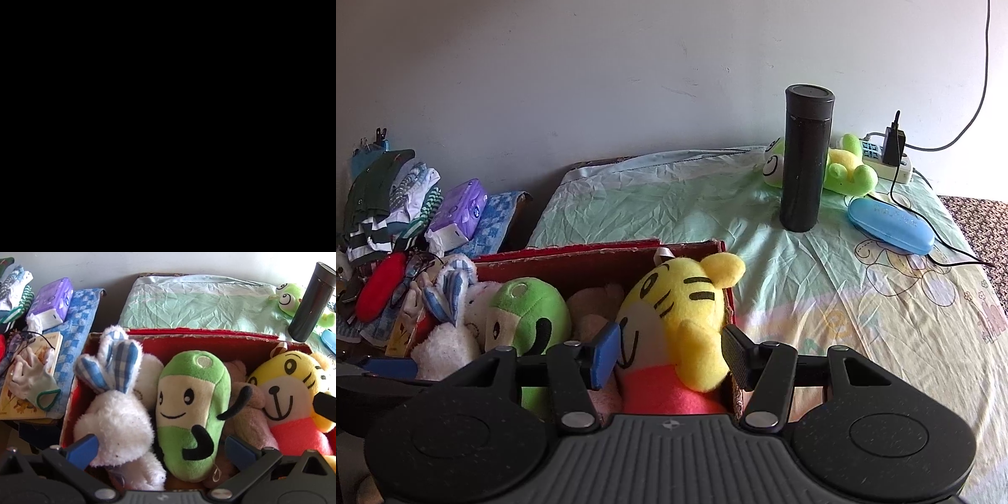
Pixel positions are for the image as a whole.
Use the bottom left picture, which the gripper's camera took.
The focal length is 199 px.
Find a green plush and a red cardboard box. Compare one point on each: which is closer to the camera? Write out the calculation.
Green plush: pixel (193, 407), depth ≈ 17.5 cm
Red cardboard box: pixel (212, 338), depth ≈ 22.5 cm
Comparison: 17.5 < 22.5
Closer to the camera: green plush
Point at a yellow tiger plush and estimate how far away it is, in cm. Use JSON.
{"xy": [288, 392], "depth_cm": 18.6}
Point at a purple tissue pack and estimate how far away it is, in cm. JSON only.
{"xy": [52, 300], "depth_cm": 40.6}
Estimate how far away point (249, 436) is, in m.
0.184
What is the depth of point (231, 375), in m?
0.236
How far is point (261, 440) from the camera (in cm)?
17.5
